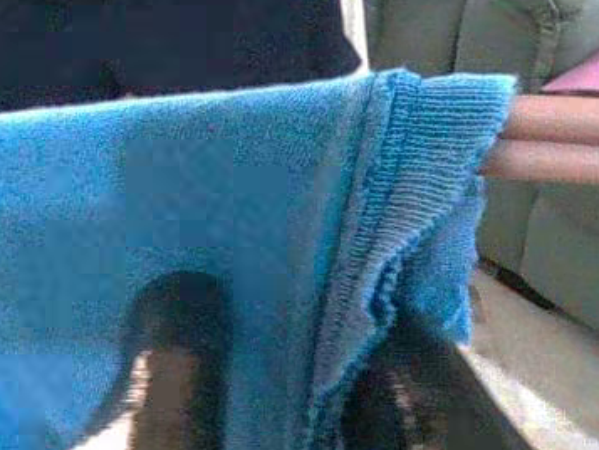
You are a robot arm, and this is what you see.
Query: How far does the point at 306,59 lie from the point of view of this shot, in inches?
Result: It's 25.9 in away.
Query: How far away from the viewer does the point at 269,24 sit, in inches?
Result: That's 25.0 in.
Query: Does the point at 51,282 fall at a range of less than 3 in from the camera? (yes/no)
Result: no
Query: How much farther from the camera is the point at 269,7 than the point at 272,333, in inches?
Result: Estimated 21.0 in.
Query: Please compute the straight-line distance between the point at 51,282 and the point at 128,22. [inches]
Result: My estimate is 22.0 in.
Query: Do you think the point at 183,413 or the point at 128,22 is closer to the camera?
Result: That would be the point at 183,413.
